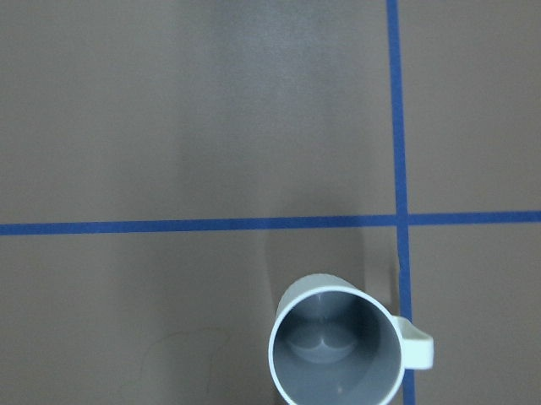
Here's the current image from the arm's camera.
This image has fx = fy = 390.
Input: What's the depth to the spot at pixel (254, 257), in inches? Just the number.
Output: 13.4
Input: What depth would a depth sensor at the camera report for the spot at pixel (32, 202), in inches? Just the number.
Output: 13.9
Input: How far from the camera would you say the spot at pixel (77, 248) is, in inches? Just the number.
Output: 13.7
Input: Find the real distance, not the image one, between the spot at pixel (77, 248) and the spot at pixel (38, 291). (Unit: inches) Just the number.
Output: 2.0
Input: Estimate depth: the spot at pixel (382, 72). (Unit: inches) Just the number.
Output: 13.7
